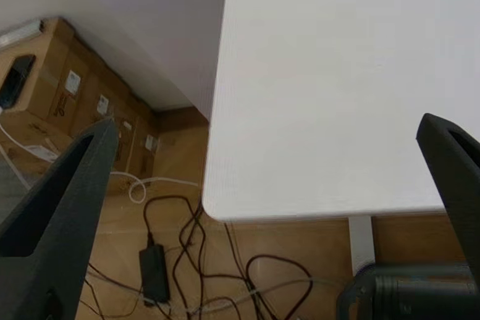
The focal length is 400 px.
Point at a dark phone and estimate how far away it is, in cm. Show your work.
Pixel: (13, 81)
Opposite edges: (1, 109), (27, 55)
Span in the image = √((27 - 1)² + (109 - 55)²) = 60 px
True span ≈ 16.4 cm
Depth = focal length · true span / span in the image = 400 · 16.4 / 60 = 109.3 cm
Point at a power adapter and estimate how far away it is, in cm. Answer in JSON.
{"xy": [154, 275], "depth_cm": 134.6}
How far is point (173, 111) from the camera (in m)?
1.649
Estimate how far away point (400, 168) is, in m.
0.444
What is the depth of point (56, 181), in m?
0.095
